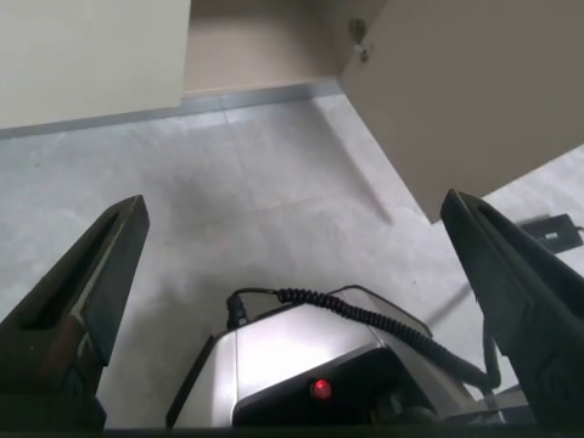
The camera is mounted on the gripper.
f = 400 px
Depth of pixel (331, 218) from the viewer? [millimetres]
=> 964 mm
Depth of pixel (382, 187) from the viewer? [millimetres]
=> 1043 mm
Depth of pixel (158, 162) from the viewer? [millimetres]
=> 842 mm
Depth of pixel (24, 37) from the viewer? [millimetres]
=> 469 mm
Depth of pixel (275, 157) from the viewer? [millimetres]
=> 960 mm
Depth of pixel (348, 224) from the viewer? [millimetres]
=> 976 mm
